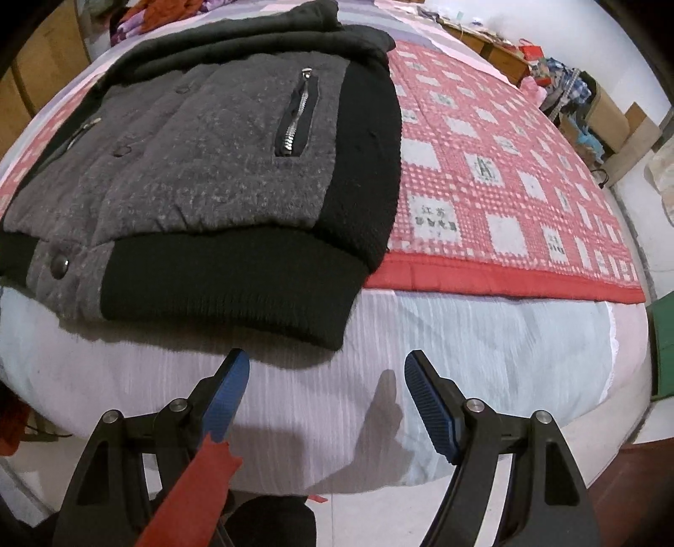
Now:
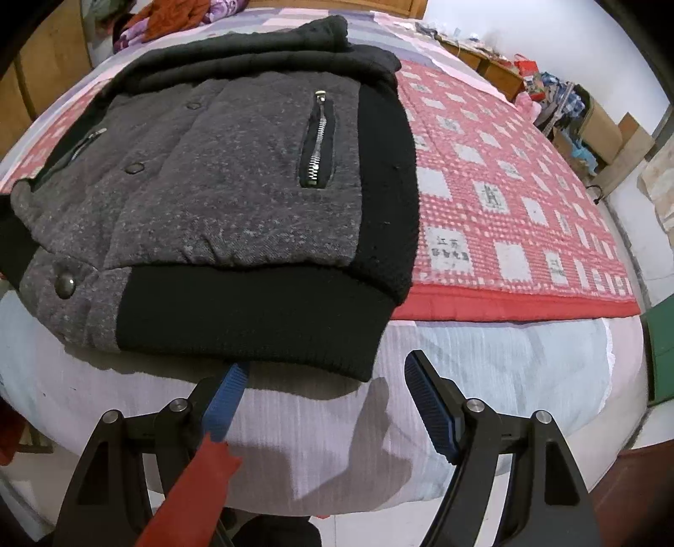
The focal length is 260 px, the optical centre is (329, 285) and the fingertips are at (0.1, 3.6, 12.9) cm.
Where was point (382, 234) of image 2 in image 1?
[351, 196]
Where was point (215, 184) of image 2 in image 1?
[192, 158]
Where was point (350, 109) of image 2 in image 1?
[333, 84]
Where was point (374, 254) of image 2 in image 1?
[341, 214]
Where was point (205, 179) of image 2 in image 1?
[183, 154]
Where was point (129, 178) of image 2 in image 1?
[117, 160]
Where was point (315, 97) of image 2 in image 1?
[300, 75]
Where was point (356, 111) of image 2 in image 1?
[340, 85]
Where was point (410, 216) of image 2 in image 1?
[386, 180]
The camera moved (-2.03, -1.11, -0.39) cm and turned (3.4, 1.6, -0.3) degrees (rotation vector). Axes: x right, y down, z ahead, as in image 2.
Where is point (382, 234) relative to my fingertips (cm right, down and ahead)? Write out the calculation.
Match in image 1: (351, 196)
Lens distortion: small
Corrected for the turn = (351, 196) rotated by (-3.4, -1.6, 0.3) degrees = (344, 213)
Disparity in x = 344 - 382 = -38 px
Pixels from centre = 344 - 329 = 15 px
Depth = (focal length · move right - pixels from centre · move ahead) / disparity = (260 · (-2.03) - 15 · (-0.39)) / (-38) = (-527.8 - (-5.85)) / (-38) = -521.95 / (-38) = 13.7 cm
Right of the camera ≈ 2.9 cm
Down from the camera ≈ -2.8 cm
From the fingertips = (right, down, depth) - fingertips = (2.9, -2.8, 13.7) - (0.1, 3.6, 12.9) = (2.8, -6.4, 0.8) cm
Between the fingers? no
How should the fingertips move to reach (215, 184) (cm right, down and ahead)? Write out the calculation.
Match in image 1: (192, 158)
Lens distortion: too large to triangulate
Estimated depth ≈ 14.1 cm
Right of the camera ≈ -7.0 cm
Down from the camera ≈ -6.2 cm
From the fingertips = (right, down, depth) - fingertips = (-7.0, -6.2, 14.1) - (0.1, 3.6, 12.9) = (-7.1, -9.8, 1.2) cm
Between the fingers? no
